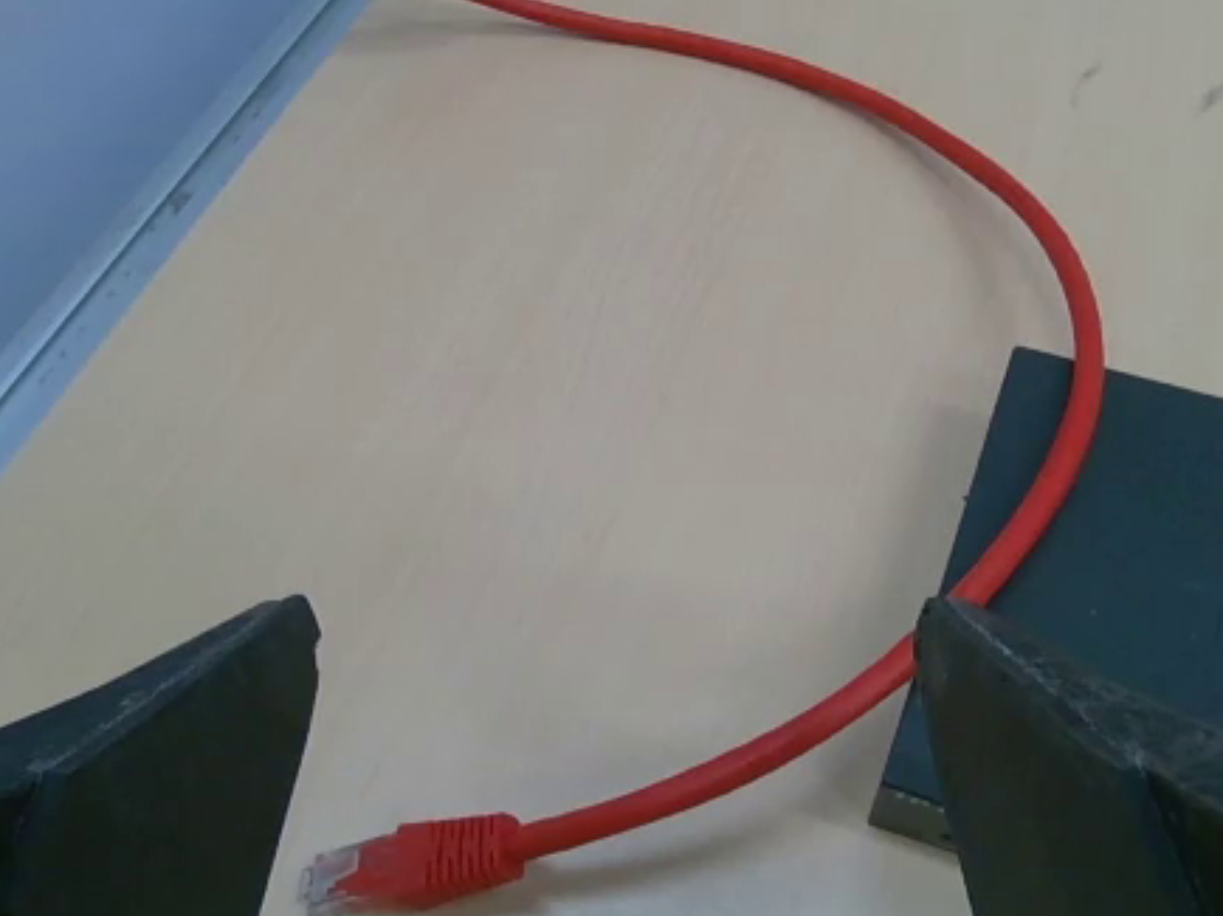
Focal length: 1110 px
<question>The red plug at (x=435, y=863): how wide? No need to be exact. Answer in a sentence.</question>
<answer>The width of the red plug at (x=435, y=863) is 14 millimetres.</answer>
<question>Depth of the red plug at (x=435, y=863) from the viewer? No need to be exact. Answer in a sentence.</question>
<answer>The red plug at (x=435, y=863) appears at a camera distance of 194 millimetres.</answer>
